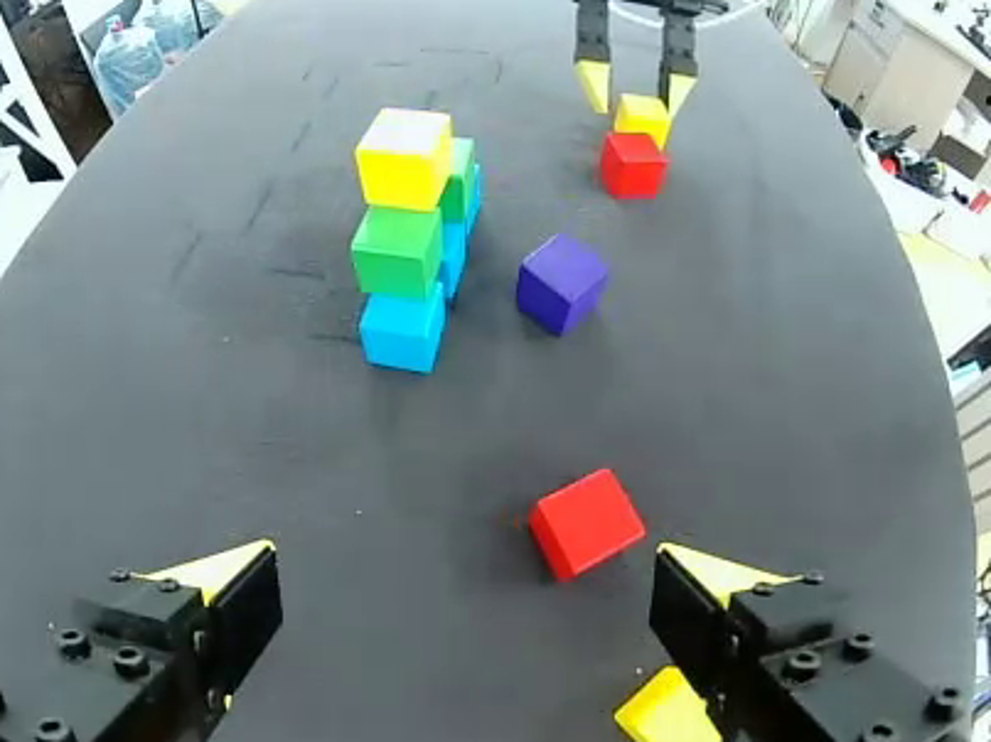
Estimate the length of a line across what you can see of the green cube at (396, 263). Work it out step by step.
Real span ~ 3.5 cm
Edges: (395, 293), (398, 210)
Span in the image = sqrt((398 - 395)**2 + (293 - 210)**2) = 83 px
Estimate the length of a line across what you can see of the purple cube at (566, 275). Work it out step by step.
Real span ~ 4.2 cm
Edges: (529, 313), (591, 251)
Span in the image = sqrt((591 - 529)**2 + (313 - 251)**2) = 88 px
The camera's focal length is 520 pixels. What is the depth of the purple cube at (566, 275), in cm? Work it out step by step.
Distance = focal length * real span / span in the image = 520 * 4.2 / 88 = 24.8 cm
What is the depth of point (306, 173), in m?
0.311
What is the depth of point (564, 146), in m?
0.324
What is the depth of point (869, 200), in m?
0.317
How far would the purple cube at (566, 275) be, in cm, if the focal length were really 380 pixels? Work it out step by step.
Distance = focal length * real span / span in the image = 380 * 4.2 / 88 = 18.1 cm
